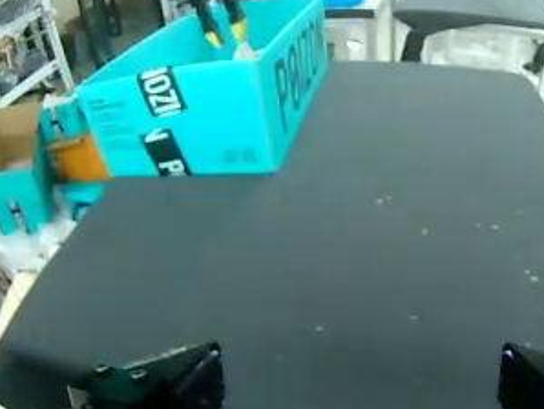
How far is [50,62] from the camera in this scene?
190.3 centimetres

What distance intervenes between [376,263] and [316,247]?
0.065 metres

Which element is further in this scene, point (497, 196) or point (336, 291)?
point (497, 196)

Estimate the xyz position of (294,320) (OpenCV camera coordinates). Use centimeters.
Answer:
(1.8, 10.2, 33.2)

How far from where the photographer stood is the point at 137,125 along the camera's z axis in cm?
50.3

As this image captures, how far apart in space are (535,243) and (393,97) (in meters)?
0.371

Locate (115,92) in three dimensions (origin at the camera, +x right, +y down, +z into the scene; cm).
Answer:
(-21.6, -14.8, 47.6)

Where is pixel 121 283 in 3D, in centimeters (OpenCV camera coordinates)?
(-17.5, 8.6, 41.1)

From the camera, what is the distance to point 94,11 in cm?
227.1

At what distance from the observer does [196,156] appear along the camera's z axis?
0.514m

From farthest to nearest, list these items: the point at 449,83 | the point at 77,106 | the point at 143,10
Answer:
the point at 143,10
the point at 77,106
the point at 449,83

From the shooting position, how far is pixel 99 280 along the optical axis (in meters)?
0.422

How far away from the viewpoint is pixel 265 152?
482 mm

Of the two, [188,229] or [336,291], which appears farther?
[188,229]

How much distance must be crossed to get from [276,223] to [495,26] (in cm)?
113.4

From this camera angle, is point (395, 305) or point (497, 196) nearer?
point (395, 305)

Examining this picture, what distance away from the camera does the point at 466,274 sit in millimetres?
323

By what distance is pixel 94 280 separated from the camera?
1.394ft

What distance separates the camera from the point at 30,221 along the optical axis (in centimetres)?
146.5

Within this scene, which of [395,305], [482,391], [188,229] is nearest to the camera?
[482,391]

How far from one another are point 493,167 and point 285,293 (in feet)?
1.008

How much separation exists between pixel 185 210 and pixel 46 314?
0.224 metres

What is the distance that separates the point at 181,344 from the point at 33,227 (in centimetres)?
152.2
